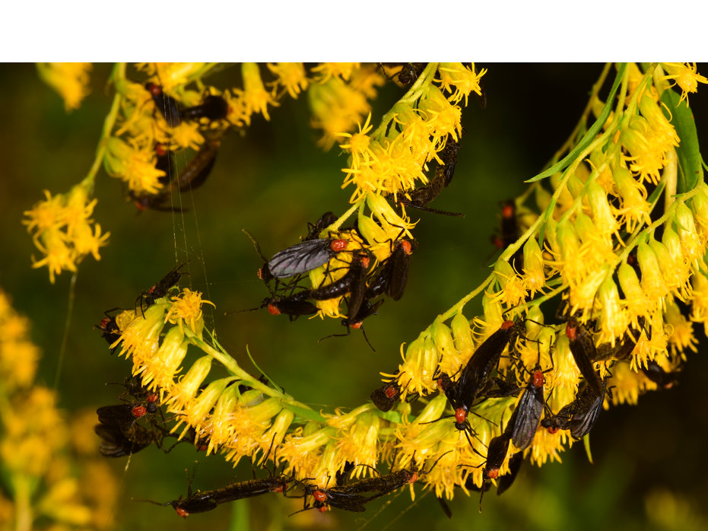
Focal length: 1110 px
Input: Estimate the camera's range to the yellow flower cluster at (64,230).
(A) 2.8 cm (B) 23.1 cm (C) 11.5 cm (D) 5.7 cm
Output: C
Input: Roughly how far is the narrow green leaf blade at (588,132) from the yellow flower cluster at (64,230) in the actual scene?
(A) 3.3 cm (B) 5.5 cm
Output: B
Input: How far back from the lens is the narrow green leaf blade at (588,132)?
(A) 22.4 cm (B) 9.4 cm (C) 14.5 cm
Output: B
